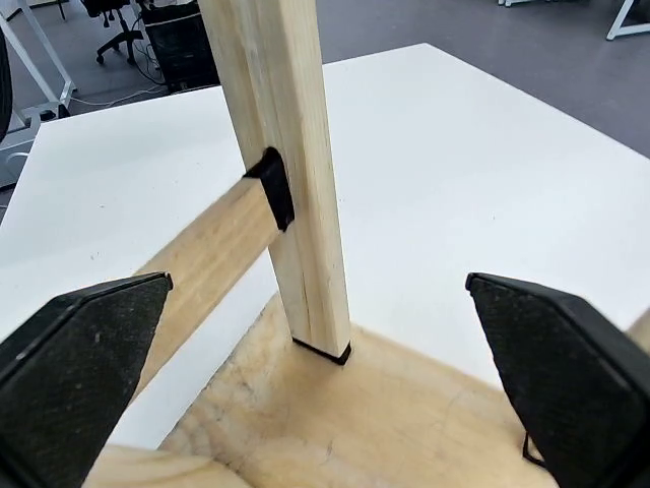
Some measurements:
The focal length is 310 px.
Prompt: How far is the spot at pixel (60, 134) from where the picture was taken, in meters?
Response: 0.449 m

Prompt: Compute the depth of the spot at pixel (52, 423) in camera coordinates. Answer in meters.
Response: 0.067 m

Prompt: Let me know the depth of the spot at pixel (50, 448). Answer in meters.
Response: 0.063 m

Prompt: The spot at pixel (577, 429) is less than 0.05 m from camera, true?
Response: no

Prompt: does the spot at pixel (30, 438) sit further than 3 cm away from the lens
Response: yes

